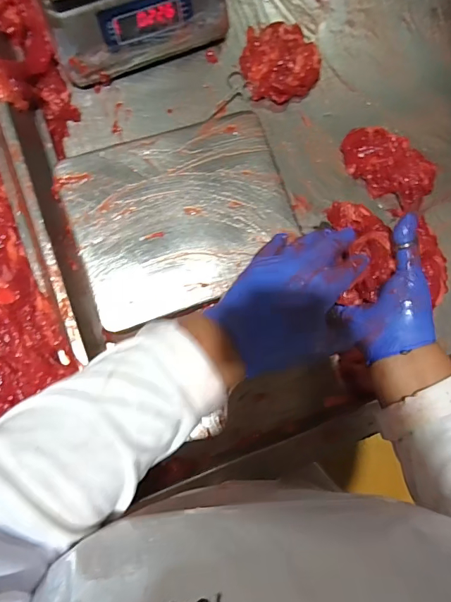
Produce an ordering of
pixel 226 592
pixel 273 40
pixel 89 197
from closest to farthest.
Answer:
1. pixel 226 592
2. pixel 89 197
3. pixel 273 40

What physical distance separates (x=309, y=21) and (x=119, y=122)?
333 mm

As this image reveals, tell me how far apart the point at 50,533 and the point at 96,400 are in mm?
74

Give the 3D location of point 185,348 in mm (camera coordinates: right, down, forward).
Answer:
(-27, 32, 274)

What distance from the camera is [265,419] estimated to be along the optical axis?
513mm

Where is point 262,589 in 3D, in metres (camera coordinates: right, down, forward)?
(0.016, 0.127, 0.177)

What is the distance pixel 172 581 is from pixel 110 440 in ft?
0.28

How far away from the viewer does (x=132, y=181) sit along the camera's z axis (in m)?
0.42

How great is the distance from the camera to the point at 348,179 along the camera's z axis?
570 millimetres

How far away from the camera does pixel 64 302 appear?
0.45 meters

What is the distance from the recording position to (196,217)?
0.41 meters

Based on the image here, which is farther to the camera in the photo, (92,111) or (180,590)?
(92,111)

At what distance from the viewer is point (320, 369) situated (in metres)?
0.52

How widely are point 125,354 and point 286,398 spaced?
0.967ft

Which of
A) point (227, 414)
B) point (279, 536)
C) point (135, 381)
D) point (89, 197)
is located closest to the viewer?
point (279, 536)

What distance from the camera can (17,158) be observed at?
1.536 feet

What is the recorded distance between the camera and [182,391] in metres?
0.27

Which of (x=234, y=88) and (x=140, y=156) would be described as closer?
(x=140, y=156)

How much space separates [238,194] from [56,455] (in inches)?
11.85

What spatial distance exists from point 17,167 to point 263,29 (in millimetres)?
402

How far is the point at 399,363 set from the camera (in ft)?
1.23

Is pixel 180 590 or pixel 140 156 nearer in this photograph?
pixel 180 590

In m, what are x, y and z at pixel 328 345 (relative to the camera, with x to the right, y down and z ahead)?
(0.083, 0.036, 0.326)
